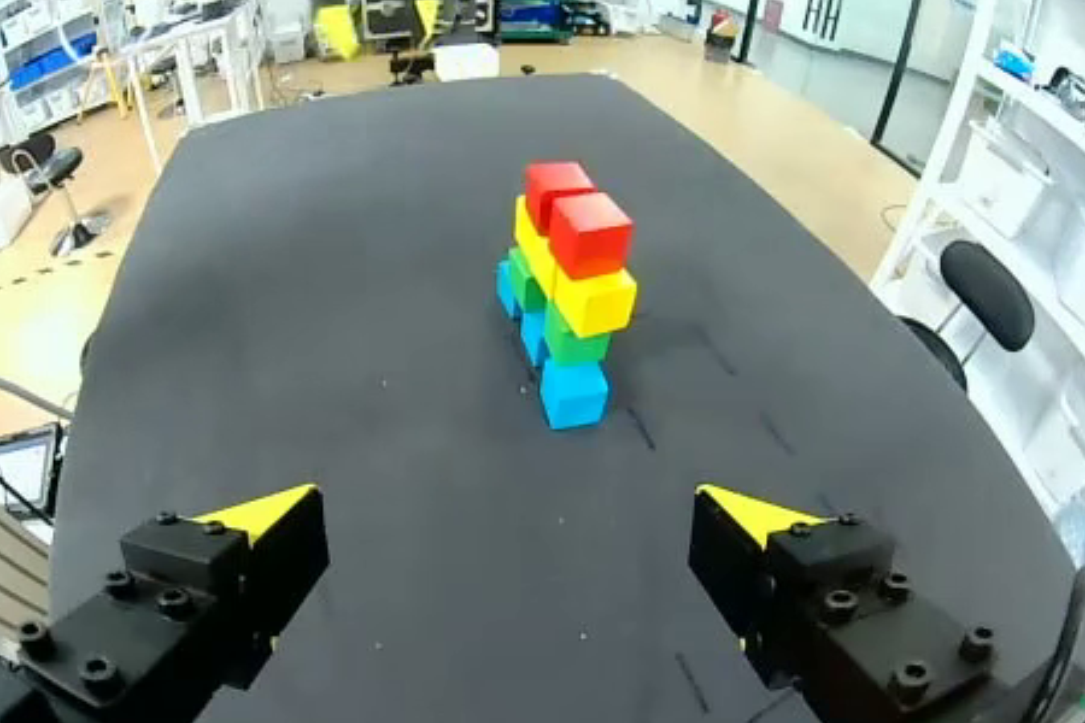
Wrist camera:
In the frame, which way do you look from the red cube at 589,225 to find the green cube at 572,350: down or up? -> down
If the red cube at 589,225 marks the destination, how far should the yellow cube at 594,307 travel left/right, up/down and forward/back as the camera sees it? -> left 0.4 cm, up 3.8 cm, back 1.7 cm
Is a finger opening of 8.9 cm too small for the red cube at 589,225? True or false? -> false
